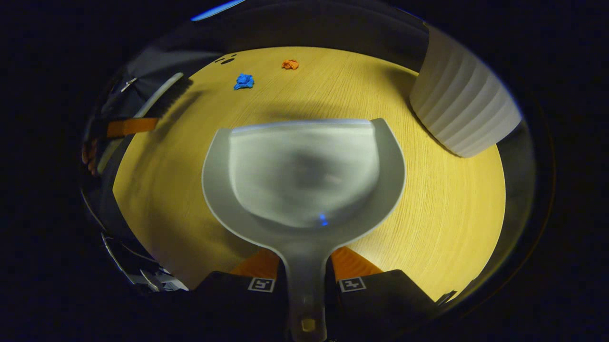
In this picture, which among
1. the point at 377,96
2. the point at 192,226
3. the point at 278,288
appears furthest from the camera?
the point at 377,96

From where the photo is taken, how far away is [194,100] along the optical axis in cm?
23.5

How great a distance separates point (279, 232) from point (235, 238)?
2.11 inches

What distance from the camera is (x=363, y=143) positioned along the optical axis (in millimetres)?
158

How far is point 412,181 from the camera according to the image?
145mm

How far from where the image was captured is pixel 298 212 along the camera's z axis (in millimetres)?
143

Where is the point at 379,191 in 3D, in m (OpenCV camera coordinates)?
(0.073, 0.018, 0.136)

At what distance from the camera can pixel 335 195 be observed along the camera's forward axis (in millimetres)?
145

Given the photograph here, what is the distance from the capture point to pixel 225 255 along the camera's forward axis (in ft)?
0.424

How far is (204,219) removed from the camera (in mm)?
145

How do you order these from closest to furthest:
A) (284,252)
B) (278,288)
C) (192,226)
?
(278,288) < (284,252) < (192,226)

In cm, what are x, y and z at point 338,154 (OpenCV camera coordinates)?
(3.5, -2.5, 15.7)

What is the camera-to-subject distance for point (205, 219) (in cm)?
14.5

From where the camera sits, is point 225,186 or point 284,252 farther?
point 225,186

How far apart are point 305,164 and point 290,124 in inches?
2.30

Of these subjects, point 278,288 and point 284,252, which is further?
point 284,252

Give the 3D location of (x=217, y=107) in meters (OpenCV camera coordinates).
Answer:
(-0.156, -0.137, 0.212)

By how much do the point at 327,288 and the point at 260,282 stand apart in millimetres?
39

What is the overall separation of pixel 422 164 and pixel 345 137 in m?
0.110

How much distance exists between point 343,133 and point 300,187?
0.085 meters

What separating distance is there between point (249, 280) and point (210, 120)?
0.831ft

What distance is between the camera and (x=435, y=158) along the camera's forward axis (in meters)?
0.152
